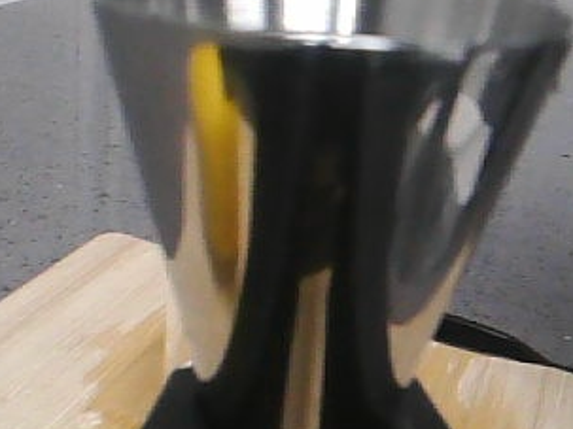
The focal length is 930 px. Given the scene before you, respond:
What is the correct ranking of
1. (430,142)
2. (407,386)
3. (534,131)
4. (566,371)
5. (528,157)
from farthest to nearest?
(534,131) > (528,157) > (566,371) > (407,386) > (430,142)

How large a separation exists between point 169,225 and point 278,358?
1.5 centimetres

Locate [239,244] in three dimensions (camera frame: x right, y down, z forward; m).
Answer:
(-0.004, 0.003, 0.078)

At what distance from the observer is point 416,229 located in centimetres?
7.8

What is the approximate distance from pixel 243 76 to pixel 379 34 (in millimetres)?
45

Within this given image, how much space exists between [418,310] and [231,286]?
0.059 feet

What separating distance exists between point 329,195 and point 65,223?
35.5cm

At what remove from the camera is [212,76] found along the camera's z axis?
70mm

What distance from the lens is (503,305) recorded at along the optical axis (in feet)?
1.29

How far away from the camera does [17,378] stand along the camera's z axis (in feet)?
0.93

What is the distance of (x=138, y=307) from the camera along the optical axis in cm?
32.6

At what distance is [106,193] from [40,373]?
17.0 centimetres

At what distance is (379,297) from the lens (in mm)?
81

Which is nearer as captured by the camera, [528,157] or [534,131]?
[528,157]

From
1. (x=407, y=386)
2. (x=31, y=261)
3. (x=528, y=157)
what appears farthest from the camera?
(x=528, y=157)

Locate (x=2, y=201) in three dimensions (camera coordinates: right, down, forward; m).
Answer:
(-0.129, -0.006, 0.427)

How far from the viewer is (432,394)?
0.30 meters

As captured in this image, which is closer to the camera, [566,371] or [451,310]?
[566,371]

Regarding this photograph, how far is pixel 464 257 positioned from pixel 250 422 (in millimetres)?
26

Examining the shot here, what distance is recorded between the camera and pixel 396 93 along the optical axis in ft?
0.23

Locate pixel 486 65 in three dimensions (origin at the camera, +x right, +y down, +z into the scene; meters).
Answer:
(0.016, -0.012, 0.073)

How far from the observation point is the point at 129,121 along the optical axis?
0.273 ft

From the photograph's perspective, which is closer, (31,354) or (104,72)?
(31,354)
